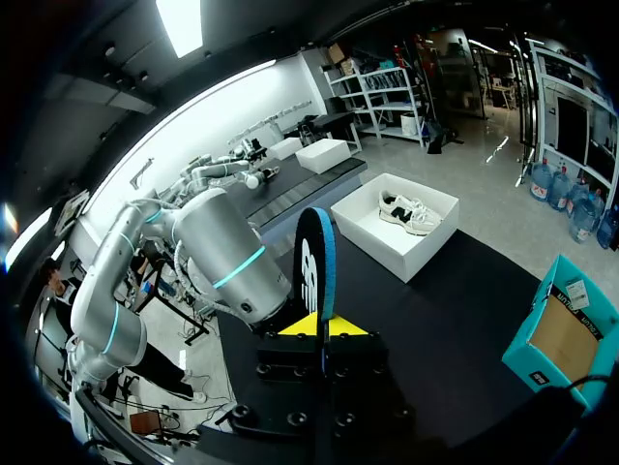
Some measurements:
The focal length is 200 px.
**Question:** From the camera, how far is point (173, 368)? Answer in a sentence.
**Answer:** In this image, the depth of point (173, 368) is roughly 4.0 feet.

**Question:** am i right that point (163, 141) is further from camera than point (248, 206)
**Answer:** Yes

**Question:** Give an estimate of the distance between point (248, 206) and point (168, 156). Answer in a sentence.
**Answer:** The Euclidean distance from point (248, 206) to point (168, 156) measures 11.4 feet.

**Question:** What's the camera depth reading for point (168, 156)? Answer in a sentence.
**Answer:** From the viewpoint of this photo, point (168, 156) is 10.2 feet away.

